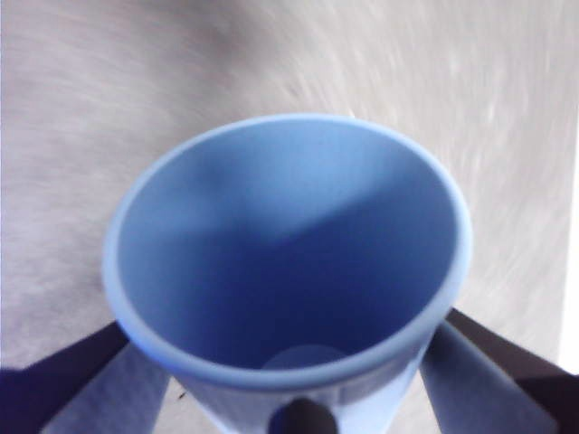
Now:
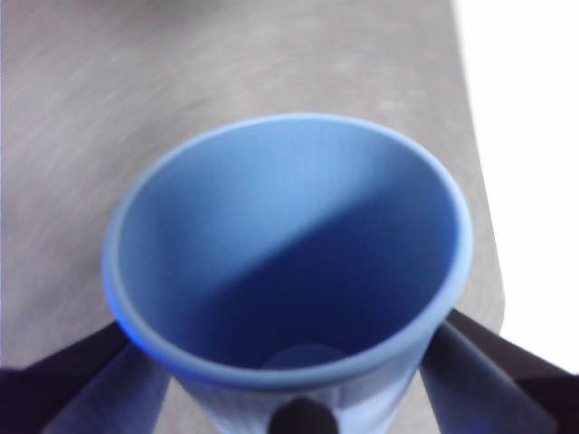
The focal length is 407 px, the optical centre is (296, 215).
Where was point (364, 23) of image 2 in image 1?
[489, 19]
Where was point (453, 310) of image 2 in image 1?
on the gripper
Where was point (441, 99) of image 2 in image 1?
[552, 117]
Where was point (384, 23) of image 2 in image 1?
[510, 21]
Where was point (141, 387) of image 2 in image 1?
on the gripper
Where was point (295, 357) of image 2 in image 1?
moved
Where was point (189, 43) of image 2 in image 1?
[301, 16]
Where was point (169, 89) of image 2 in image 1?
[271, 66]
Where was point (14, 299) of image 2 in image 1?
[69, 279]
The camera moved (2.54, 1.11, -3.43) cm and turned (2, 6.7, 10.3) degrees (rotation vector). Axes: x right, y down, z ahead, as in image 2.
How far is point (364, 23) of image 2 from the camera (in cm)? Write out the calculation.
Match in image 1: (489, 19)
Lens distortion: small
Without the rotation = (489, 19) rotated by (-2, -6.7, -10.3) degrees = (397, 19)
Shift in x = 397 − 364 = 33 px
Pixels from centre = 397 − 296 = 101 px
Depth = (focal length × move right − pixels from centre × move ahead) / shift = (407 × 2.54 − 101 × (-3.43)) / 33 = (1033.78 − (-346.43)) / 33 = 1380.21 / 33 = 41.8 cm
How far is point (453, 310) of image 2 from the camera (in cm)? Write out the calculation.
Match in image 1: it moves with the camera, so can't triangulate
Depth by eye ≈ 9.9 cm
